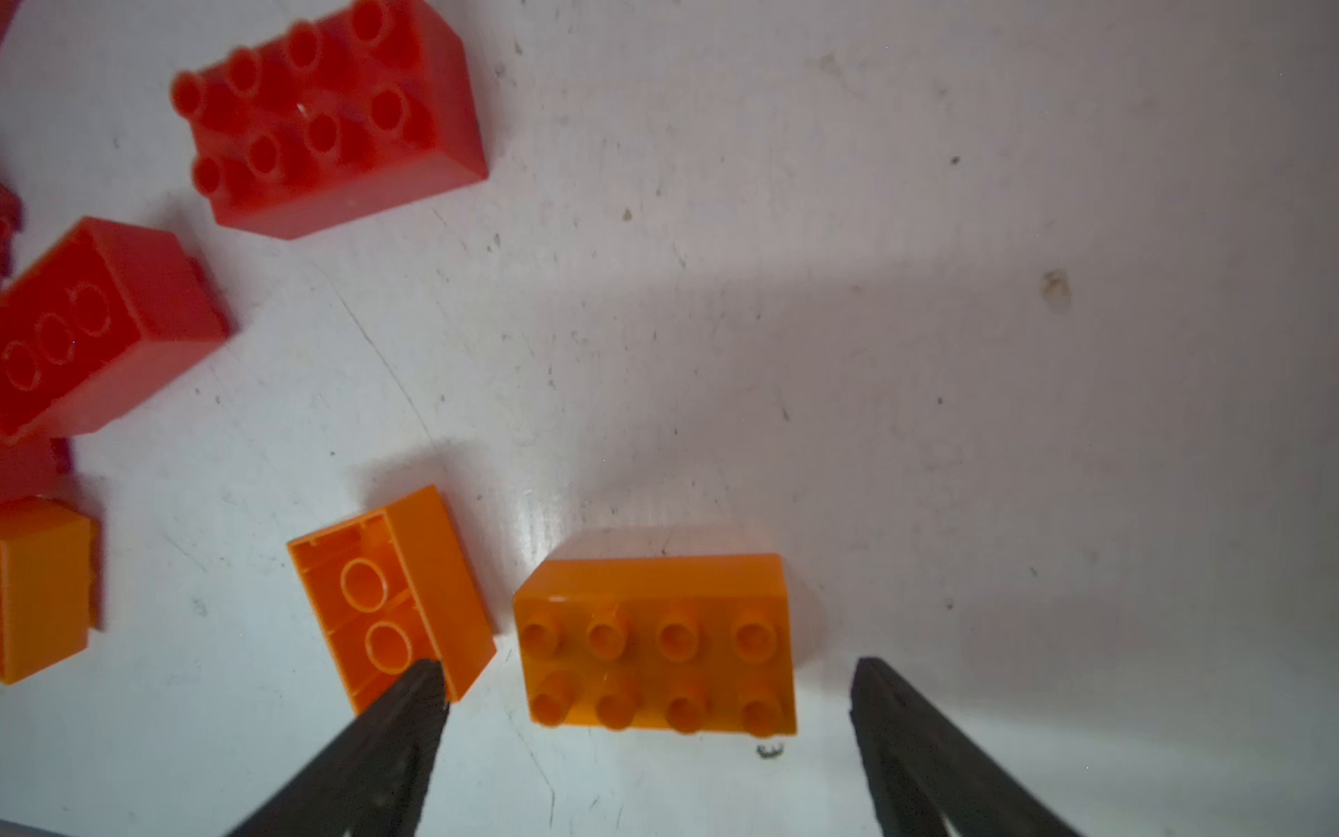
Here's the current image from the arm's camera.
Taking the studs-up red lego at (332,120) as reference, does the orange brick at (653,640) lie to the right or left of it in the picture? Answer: Right.
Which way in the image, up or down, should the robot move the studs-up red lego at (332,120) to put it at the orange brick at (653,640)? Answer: Down.
